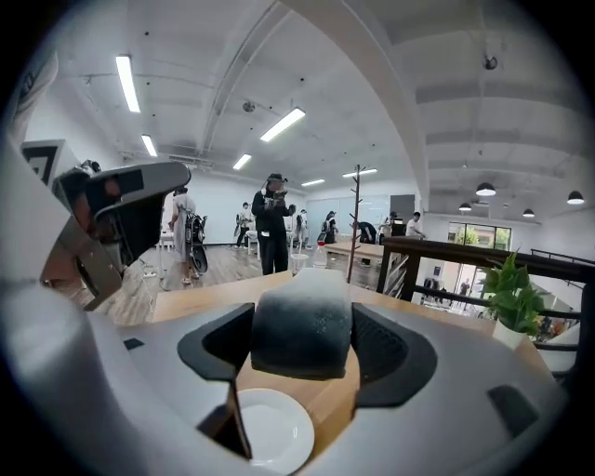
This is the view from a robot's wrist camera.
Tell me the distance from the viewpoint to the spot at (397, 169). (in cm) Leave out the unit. 478.0
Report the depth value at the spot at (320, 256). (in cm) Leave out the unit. 66.1
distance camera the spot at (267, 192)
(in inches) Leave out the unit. 82.6
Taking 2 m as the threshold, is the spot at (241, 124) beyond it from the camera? yes
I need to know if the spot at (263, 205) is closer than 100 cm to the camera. no
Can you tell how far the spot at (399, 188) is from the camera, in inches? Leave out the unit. 189.8
